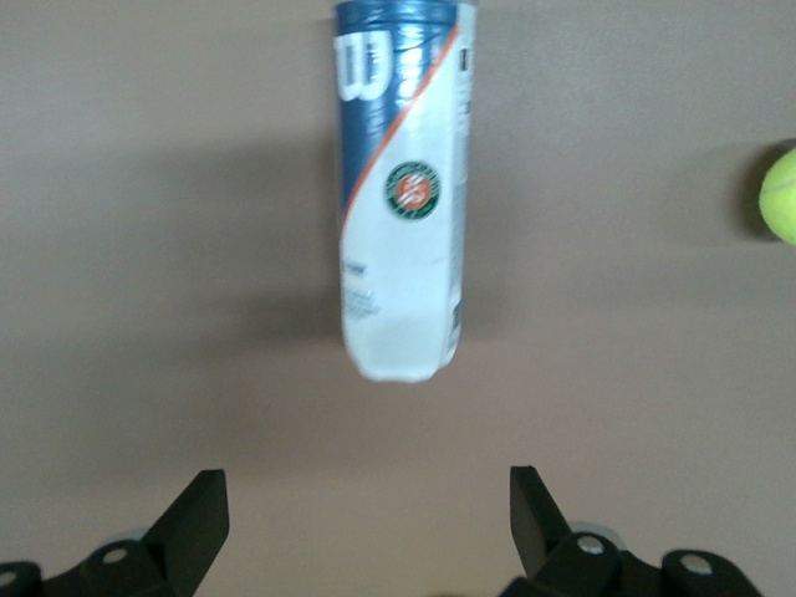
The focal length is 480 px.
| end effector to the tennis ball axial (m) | 0.131 |
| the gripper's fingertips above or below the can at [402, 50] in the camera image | below |
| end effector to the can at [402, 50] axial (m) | 0.087 |
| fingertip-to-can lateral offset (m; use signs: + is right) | 0.012 |
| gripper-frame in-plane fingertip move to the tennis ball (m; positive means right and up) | (0.236, 0.109) |
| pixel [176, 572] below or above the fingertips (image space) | below |
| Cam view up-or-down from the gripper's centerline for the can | up |
